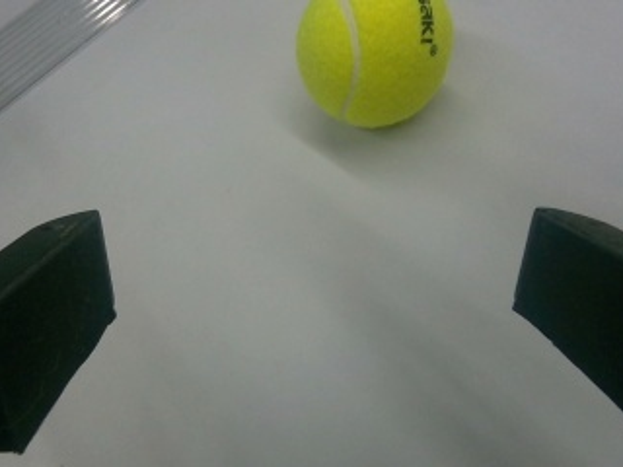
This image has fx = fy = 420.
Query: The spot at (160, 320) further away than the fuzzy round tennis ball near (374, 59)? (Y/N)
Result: Y
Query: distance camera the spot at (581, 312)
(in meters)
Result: ~0.079 meters
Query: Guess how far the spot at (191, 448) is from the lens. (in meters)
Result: ~0.158 meters
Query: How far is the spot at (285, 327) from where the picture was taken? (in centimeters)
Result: ~17.3 centimeters
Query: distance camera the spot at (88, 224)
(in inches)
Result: ~3.0 inches
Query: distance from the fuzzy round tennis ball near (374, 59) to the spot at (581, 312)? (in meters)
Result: ~0.116 meters
